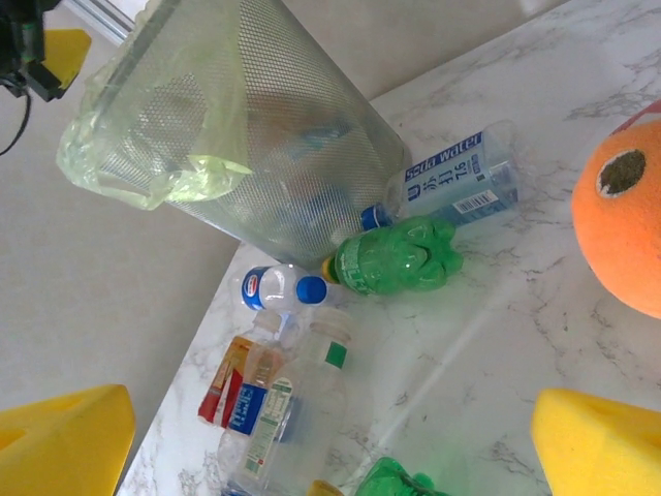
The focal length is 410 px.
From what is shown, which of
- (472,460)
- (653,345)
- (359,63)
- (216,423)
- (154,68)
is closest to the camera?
(653,345)

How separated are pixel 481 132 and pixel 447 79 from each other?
0.747 feet

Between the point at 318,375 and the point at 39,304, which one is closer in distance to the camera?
the point at 318,375

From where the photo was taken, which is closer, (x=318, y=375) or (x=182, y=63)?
(x=182, y=63)

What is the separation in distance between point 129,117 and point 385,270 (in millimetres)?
229

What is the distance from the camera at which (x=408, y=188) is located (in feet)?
1.163

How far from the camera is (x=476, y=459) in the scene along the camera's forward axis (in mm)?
255

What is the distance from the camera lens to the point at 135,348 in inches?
26.93

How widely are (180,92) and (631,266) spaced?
301 mm

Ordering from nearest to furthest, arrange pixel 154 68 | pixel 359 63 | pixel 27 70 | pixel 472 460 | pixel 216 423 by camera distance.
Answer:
pixel 472 460, pixel 154 68, pixel 27 70, pixel 216 423, pixel 359 63

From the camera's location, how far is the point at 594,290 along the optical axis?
255 millimetres

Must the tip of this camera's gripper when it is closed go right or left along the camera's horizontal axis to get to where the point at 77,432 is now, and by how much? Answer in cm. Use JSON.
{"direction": "left", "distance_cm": 4.8}

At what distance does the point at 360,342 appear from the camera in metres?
0.385

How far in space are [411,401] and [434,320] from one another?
0.067m

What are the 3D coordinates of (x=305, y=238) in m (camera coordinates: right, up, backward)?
(-0.026, 0.014, -0.430)

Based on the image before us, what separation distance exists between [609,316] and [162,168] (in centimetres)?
34.0

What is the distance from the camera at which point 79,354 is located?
0.631 meters

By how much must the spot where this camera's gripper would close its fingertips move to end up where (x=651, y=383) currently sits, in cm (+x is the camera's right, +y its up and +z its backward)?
(16.7, -3.3, -11.8)

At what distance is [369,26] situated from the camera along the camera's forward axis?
1.753ft

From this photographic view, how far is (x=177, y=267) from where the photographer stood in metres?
0.740

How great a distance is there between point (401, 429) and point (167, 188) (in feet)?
0.908

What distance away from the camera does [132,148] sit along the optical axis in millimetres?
319

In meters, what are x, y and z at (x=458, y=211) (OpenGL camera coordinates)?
(0.106, 0.033, -0.336)

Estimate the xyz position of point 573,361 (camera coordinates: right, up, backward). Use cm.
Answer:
(14.7, -6.6, -24.3)

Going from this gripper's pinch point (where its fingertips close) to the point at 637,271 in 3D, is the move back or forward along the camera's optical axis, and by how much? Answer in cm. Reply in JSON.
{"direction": "forward", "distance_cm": 8.0}

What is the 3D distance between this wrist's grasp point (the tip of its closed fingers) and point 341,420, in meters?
0.280
